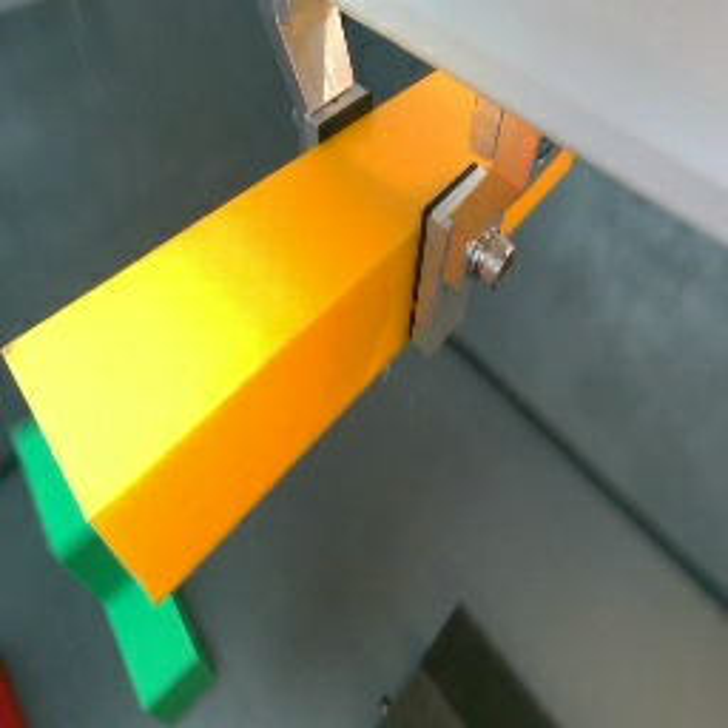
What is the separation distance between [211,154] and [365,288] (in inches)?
12.70

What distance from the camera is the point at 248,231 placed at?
11.6 cm

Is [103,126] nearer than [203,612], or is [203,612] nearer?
[203,612]

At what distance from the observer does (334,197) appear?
0.13 metres

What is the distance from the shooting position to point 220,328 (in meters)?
0.10

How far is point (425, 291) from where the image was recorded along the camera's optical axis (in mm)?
131

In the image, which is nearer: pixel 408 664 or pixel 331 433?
pixel 408 664

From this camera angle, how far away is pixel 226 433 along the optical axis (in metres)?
0.10

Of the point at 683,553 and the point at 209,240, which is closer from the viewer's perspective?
the point at 209,240

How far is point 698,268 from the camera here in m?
0.31

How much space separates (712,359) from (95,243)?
1.485 feet

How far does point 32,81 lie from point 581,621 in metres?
0.47

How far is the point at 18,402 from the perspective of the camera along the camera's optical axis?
321mm

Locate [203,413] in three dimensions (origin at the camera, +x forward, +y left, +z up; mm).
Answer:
(88, 30, -7)

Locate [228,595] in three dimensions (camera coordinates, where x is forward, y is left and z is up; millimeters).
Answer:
(292, 83, -113)

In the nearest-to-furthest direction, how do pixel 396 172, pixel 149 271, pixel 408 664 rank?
pixel 149 271
pixel 396 172
pixel 408 664

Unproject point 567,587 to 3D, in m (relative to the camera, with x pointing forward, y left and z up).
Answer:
(0.306, -0.147, -0.114)

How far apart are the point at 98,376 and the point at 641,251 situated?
35.9 centimetres

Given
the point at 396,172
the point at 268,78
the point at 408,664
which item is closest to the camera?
the point at 396,172

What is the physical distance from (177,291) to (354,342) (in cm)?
4.5

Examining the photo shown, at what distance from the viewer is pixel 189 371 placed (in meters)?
0.09

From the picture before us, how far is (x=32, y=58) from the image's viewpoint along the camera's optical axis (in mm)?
312

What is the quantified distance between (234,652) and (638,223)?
359mm
